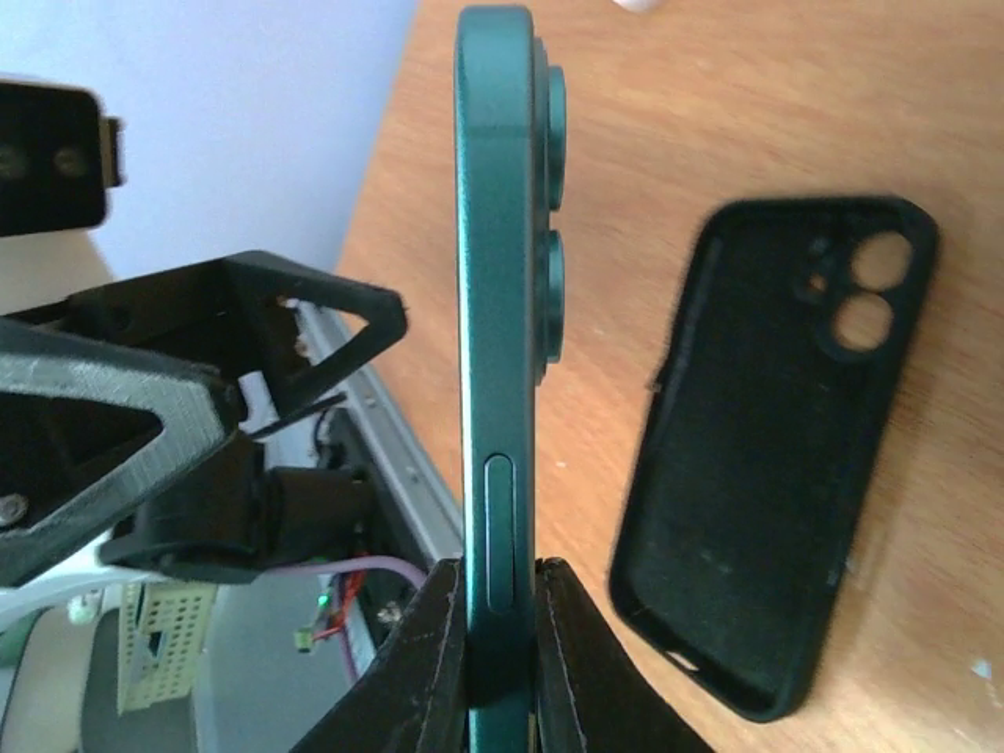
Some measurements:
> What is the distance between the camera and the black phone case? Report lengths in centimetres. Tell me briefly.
The black phone case sits 19.0 centimeters from the camera.
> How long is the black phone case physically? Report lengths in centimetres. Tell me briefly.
The maximum extent of the black phone case is roughly 15.4 centimeters.
